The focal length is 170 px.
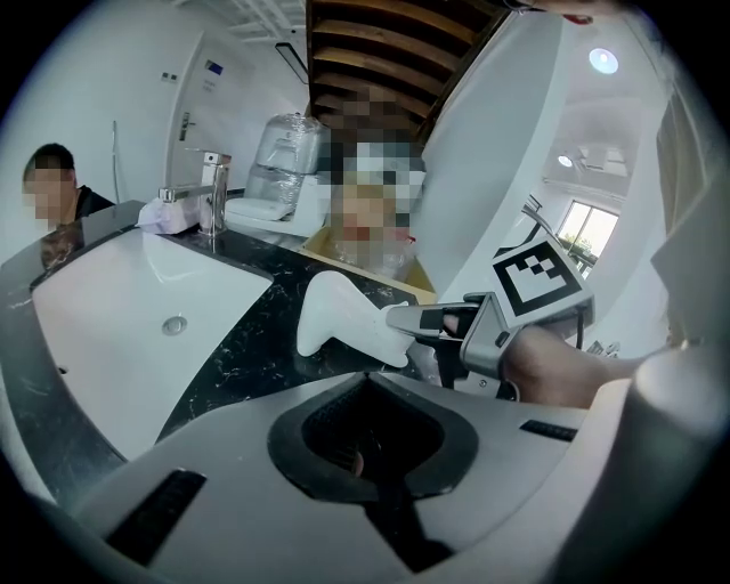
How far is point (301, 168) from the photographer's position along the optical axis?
3.572ft

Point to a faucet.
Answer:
(213, 195)

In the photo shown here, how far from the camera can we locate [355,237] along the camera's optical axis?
95.6 cm

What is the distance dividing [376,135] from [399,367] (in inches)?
96.64

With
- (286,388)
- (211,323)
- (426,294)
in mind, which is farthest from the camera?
(426,294)

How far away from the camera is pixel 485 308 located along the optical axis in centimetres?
11.5

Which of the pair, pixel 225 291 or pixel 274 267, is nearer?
pixel 225 291

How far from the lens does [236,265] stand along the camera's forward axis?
0.271 metres

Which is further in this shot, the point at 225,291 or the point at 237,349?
the point at 225,291

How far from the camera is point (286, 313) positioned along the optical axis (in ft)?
0.740

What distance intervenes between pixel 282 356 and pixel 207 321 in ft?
0.359

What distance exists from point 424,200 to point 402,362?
136.4 centimetres

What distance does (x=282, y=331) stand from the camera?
200 mm

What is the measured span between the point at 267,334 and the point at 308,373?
0.227 ft

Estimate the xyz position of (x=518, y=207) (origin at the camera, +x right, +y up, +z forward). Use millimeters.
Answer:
(545, 295, 459)

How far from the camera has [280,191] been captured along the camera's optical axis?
1158 millimetres

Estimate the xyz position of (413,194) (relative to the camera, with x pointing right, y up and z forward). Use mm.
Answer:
(343, 685, 1123)

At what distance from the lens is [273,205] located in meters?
0.951
